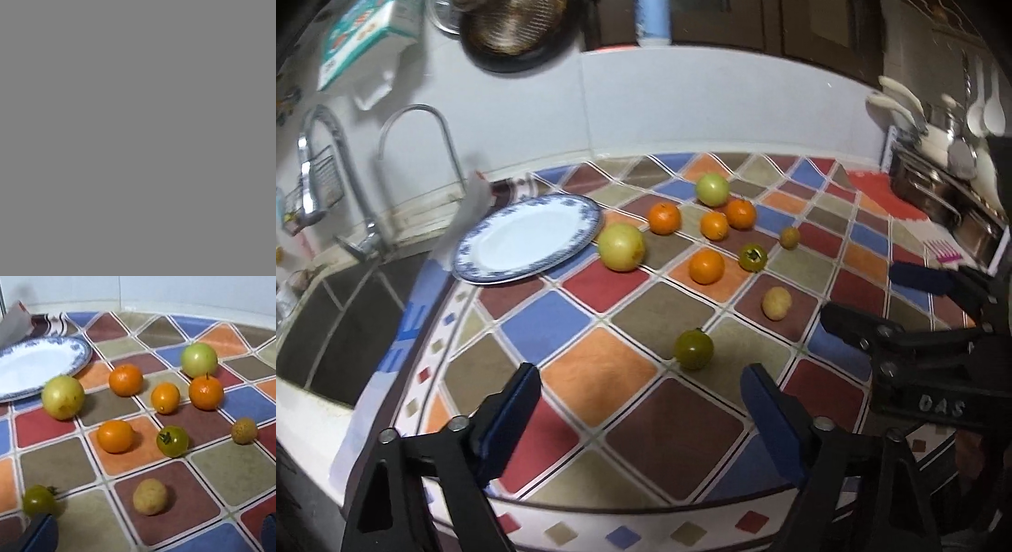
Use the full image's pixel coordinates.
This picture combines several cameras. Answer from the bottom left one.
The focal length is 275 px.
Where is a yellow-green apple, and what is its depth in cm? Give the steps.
Location: (62, 398)
Endpoints: (52, 417), (73, 376)
Size in pixels = √((73 − 52)² + (417 − 376)²) = 46 px
Physical size ≈ 5.0 cm
Distance from the camera = focal length × physical size / size in pixels = 275 × 5.0 / 46 = 29.9 cm
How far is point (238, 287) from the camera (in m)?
0.415
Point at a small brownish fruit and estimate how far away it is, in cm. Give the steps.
Location: (243, 430)
Endpoints: (244, 417), (244, 445)
Size in pixels = 445 − 417 = 28 px
Physical size ≈ 2.7 cm
Distance from the camera = focal length × physical size / size in pixels = 275 × 2.7 / 28 = 26.5 cm
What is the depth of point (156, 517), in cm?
21.2
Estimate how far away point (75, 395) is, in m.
0.283
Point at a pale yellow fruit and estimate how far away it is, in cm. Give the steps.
Location: (150, 495)
Endpoints: (132, 497), (169, 497)
Size in pixels = 169 − 132 = 37 px
Physical size ≈ 2.9 cm
Distance from the camera = focal length × physical size / size in pixels = 275 × 2.9 / 37 = 21.6 cm
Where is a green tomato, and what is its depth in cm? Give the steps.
Location: (172, 441)
Endpoints: (156, 441), (189, 441)
Size in pixels = 189 − 156 = 33 px
Physical size ≈ 3.0 cm
Distance from the camera = focal length × physical size / size in pixels = 275 × 3.0 / 33 = 25.0 cm
